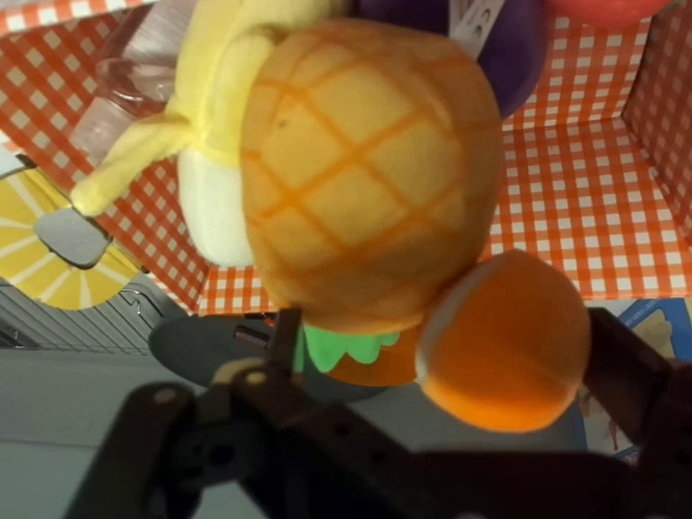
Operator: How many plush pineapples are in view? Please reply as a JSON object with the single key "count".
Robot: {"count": 1}
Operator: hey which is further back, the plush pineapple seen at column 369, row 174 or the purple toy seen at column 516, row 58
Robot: the purple toy
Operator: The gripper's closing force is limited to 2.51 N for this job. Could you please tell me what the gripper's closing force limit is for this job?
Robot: The gripper's closing force limit is 2.51 N.
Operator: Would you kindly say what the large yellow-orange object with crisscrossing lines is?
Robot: It is a plush toy pineapple.
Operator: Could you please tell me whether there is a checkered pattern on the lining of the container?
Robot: Yes, there is.
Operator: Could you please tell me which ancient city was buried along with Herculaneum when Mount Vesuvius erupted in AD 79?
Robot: The ancient city of Pompeii was buried by that eruption.
